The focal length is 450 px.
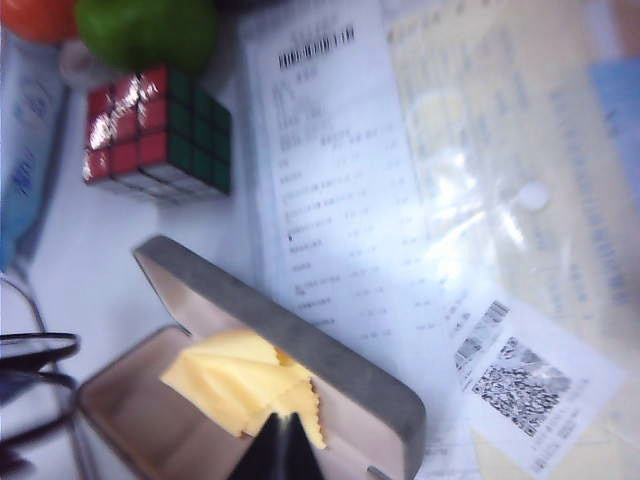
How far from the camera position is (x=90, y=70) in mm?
336

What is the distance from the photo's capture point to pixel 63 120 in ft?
1.15

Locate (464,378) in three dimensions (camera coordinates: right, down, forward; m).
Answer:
(0.060, 0.061, 0.199)

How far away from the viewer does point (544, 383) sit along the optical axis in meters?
0.19

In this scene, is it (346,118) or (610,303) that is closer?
(610,303)

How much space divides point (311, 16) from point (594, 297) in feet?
0.70

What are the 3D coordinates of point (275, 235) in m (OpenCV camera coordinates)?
(-0.028, -0.002, 0.254)

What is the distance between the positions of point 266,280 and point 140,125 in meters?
0.10

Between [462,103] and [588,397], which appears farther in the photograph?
[462,103]

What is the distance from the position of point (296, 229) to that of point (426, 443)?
12.2cm

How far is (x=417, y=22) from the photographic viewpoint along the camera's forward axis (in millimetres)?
242

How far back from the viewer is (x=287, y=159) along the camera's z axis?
0.852ft

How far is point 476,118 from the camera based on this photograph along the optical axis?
0.718 ft

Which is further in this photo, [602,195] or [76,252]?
[76,252]

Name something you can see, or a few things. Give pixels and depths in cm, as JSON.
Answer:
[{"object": "case", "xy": [301, 350], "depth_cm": 18.5}]

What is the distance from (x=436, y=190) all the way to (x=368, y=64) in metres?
0.08

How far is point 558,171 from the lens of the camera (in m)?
0.20

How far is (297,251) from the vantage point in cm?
24.5
